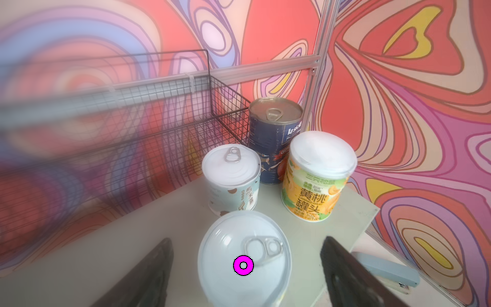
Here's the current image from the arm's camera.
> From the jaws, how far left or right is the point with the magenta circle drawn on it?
Something like 2 mm left.
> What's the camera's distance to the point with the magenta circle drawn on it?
That's 135 mm.
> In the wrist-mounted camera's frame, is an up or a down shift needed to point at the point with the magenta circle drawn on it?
Nudge it down.
